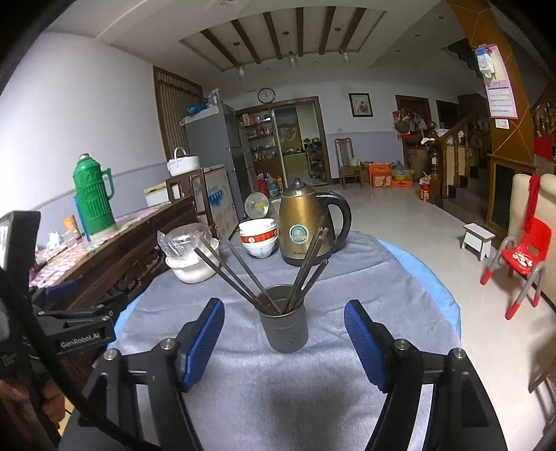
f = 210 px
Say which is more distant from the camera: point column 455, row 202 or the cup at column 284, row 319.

point column 455, row 202

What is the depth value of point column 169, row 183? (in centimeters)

163.1

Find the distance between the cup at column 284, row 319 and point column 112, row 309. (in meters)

0.234

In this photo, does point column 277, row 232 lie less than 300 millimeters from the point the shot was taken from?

No

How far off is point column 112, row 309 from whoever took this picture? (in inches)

5.6

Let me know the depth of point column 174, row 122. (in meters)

2.397

